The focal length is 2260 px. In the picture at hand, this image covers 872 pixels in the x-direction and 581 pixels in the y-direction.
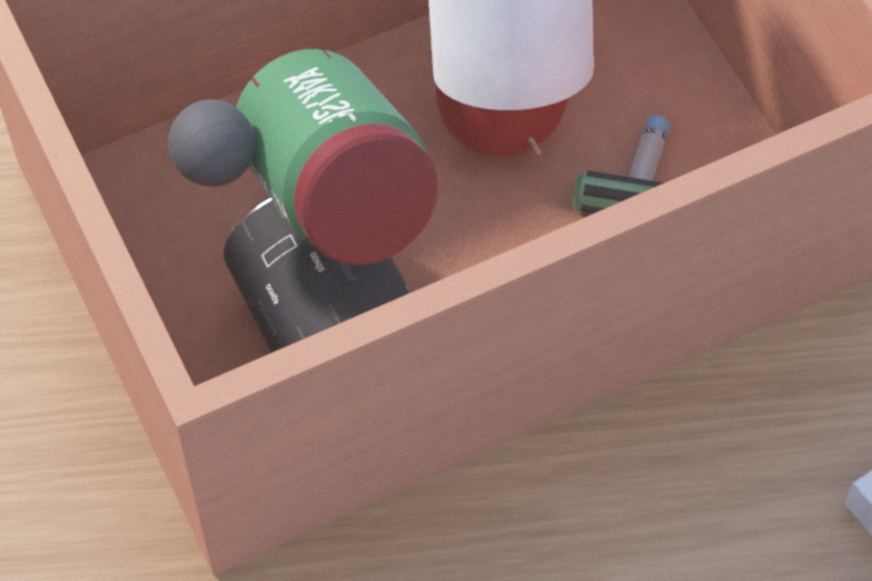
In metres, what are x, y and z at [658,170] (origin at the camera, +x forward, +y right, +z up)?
(1.186, 0.117, 0.063)

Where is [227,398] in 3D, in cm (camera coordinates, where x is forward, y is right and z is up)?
(93.9, -8.7, -4.5)

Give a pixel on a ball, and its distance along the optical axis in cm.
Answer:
(212, 142), 101.6 cm

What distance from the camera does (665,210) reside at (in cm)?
98.2

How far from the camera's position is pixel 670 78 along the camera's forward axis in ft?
3.981

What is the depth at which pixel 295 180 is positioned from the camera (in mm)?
1006

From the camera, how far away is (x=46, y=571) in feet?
3.556

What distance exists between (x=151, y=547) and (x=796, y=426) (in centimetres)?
32.2

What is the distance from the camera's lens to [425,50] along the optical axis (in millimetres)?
1222

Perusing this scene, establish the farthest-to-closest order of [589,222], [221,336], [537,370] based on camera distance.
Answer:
[221,336]
[537,370]
[589,222]

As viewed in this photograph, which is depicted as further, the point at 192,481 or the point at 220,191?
the point at 220,191

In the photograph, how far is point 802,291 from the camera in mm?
1131

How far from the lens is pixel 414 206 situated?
1018 mm

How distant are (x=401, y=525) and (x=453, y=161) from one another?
0.207 meters

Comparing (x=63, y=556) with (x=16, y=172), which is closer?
(x=63, y=556)

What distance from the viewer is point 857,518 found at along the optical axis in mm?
1095

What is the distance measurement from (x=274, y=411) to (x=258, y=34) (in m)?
0.282

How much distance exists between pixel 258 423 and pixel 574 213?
272 mm
